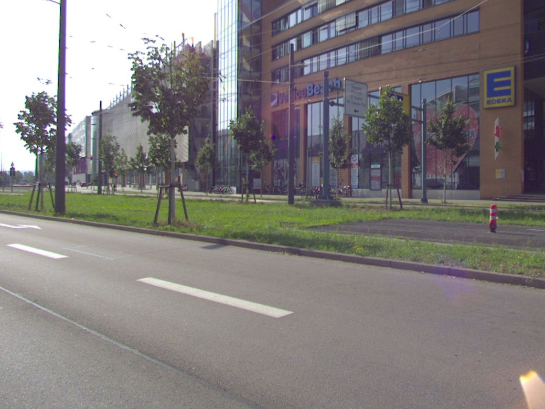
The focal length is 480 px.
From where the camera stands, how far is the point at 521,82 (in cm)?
3536

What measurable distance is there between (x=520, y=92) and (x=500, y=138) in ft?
12.4

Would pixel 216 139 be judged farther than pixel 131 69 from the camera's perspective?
Yes

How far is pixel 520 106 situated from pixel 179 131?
102ft

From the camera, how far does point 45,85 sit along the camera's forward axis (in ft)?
75.1

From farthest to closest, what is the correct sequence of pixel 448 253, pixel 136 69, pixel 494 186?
pixel 494 186 > pixel 136 69 > pixel 448 253

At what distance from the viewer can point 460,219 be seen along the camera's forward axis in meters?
18.3

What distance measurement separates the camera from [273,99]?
6048 centimetres

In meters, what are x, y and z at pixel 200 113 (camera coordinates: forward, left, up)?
(14.44, 2.15, 2.65)

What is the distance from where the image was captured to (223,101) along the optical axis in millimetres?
25189

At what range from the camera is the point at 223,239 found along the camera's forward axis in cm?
1093

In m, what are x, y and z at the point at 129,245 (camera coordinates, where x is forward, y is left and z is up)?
(11.00, 3.17, -0.87)

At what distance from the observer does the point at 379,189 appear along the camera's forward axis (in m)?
46.2

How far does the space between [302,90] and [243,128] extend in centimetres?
2624

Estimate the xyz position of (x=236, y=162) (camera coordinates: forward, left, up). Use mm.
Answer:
(63291, 4680, 5459)

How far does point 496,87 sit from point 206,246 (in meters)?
33.9

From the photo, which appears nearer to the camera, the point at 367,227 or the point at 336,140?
the point at 367,227

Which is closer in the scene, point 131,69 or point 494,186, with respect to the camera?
point 131,69

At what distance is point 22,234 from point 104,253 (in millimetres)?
5232

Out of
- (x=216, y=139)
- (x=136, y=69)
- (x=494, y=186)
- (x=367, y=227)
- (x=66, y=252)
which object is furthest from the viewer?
(x=216, y=139)

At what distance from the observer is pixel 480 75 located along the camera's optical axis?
37.4 meters

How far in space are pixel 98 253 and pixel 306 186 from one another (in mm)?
35914

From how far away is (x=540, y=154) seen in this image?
39294 mm
